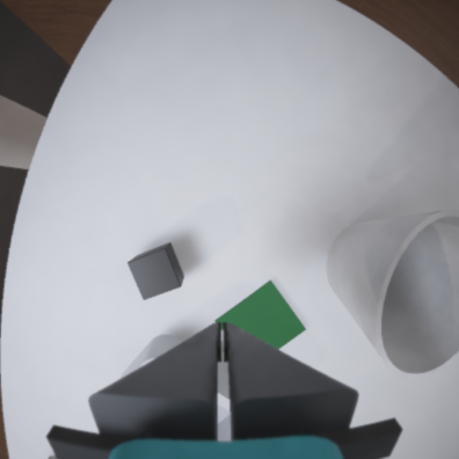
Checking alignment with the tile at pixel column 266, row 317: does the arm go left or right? right
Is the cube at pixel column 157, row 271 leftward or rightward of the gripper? left
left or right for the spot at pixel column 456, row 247 right
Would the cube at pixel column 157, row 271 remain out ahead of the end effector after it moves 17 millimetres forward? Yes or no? yes
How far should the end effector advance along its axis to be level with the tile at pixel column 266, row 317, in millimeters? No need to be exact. 64
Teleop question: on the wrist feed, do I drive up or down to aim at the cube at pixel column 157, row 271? up
